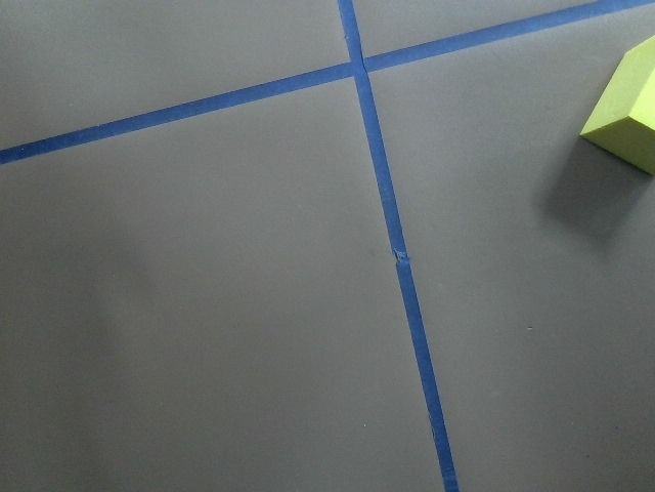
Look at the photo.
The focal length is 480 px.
1. Tell me the distance from the camera to the spot at pixel [577, 290]. Measure in metres.
0.331
2. Is the spot at pixel [86, 267] at less than 0.74 m from the camera? (yes/no)
yes
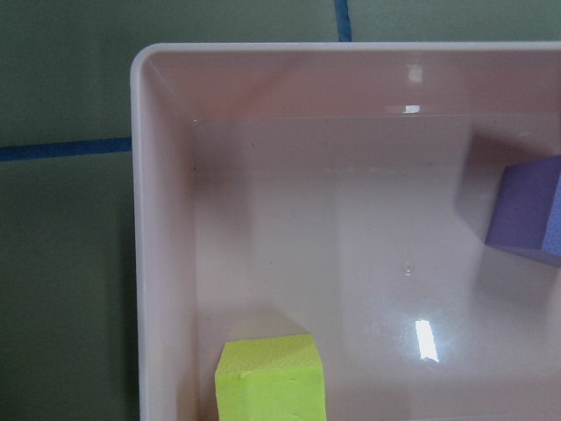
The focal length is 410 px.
3. Tell me the distance from the camera to the spot at pixel [436, 90]. Measure in metres.
0.254
4. Is the spot at pixel [476, 74] at less than 0.3 m from the camera? (yes/no)
yes
